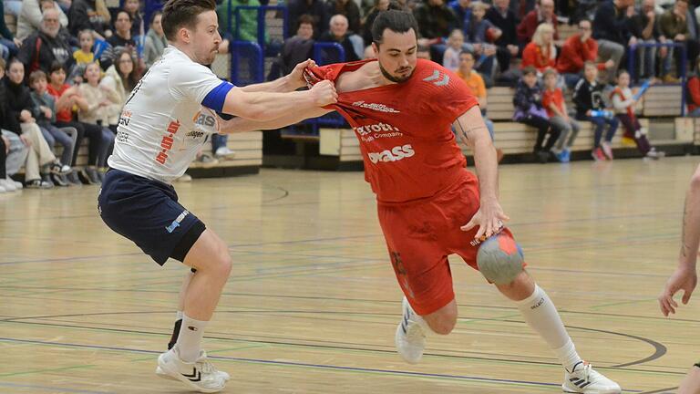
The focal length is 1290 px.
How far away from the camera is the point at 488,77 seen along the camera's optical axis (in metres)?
23.2

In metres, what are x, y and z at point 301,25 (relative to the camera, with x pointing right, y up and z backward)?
(-0.78, 2.75, -20.59)

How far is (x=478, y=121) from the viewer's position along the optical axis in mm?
5996

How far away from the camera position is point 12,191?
1600 centimetres

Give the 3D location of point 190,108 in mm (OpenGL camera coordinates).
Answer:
(-749, 414, -6059)

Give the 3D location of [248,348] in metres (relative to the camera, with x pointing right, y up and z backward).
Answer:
(-0.55, -0.82, -6.92)

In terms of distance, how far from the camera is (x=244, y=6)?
20.8 metres

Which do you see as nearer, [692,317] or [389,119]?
[389,119]

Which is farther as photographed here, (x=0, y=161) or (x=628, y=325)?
(x=0, y=161)

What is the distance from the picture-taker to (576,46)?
24.8 meters

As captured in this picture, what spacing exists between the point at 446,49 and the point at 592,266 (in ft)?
39.2

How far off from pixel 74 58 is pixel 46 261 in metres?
7.81

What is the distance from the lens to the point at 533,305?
595 centimetres

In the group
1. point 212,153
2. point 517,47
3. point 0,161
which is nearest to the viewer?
point 0,161

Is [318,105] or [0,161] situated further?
[0,161]

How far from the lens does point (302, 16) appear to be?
68.1ft

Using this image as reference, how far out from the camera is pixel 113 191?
6066 mm

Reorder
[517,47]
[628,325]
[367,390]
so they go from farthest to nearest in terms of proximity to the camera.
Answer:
1. [517,47]
2. [628,325]
3. [367,390]

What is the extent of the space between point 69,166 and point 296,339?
34.5ft

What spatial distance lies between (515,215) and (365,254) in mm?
3535

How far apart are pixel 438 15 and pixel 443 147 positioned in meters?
16.9

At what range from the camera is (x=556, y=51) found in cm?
2559

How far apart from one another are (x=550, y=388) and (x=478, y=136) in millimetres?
1212
